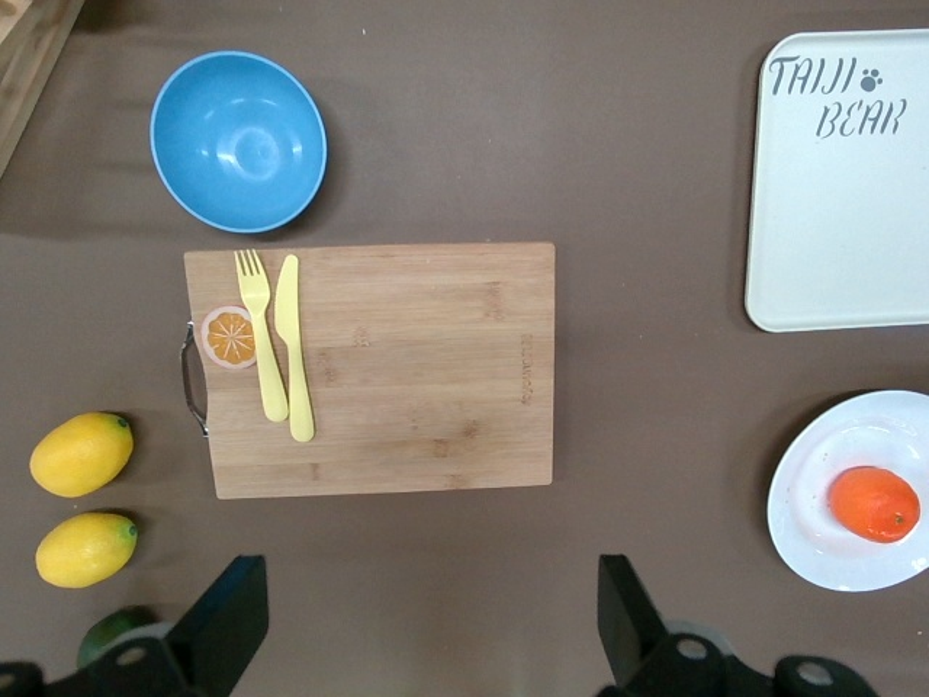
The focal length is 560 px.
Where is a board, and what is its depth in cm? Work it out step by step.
Location: (376, 371)
Opposite edges: (183, 376), (553, 364)
Size in pixels = √((553 - 183)² + (376 - 364)²) = 370 px
Actual size ≈ 35.0 cm
Depth = focal length · actual size / size in pixels = 560 · 35.0 / 370 = 53.0 cm
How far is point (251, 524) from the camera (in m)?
0.57
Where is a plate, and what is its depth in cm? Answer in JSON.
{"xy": [801, 503], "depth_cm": 59.1}
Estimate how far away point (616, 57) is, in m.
0.49
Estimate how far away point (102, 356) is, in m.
0.52
